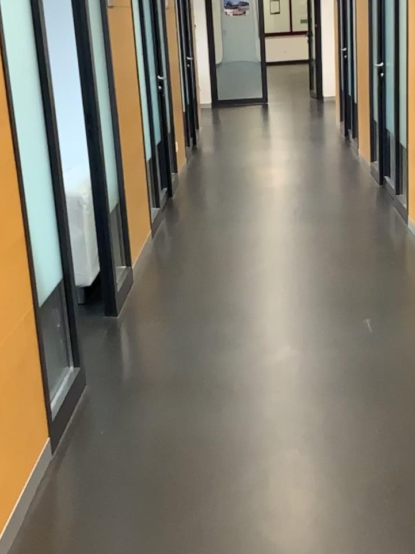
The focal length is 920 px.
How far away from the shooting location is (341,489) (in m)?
2.96

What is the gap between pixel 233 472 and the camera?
313 centimetres

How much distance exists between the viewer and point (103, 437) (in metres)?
3.45

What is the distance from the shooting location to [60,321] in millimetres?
3865

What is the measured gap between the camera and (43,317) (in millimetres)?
3642

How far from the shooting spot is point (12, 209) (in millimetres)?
3042

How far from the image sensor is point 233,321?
459 centimetres

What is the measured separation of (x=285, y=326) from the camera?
4486mm
